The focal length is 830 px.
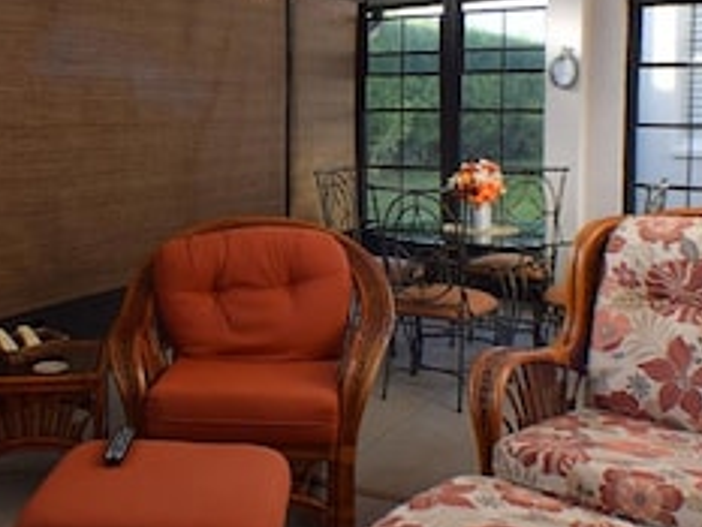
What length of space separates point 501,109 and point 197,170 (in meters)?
2.59

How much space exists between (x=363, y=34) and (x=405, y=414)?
3.70m

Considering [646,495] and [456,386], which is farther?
[456,386]

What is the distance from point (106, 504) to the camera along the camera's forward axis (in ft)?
6.48

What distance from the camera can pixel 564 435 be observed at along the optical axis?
8.00 ft

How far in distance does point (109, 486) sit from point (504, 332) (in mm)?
3484

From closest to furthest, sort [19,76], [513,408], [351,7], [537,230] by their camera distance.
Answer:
1. [513,408]
2. [19,76]
3. [537,230]
4. [351,7]

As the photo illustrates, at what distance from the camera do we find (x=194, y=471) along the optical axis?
217 cm

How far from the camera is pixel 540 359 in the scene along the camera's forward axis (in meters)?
2.65

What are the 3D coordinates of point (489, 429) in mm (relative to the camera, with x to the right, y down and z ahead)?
(355, 430, 2434)

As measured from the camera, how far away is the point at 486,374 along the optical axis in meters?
2.48

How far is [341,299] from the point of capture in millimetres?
3165

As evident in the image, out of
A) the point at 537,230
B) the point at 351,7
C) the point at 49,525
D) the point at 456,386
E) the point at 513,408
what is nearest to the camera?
the point at 49,525

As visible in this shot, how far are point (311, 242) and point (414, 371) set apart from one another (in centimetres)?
160

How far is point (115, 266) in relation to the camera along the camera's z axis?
447 centimetres

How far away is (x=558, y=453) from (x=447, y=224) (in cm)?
269

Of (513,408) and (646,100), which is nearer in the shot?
(513,408)

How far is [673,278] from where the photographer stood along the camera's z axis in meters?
2.65

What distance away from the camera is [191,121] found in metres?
4.95

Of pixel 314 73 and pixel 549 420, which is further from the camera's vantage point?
pixel 314 73

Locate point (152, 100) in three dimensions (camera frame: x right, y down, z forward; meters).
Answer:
(-1.16, -0.95, 4.63)

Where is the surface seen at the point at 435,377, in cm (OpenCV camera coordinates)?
(41, 57, 461)

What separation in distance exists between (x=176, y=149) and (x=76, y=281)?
106cm
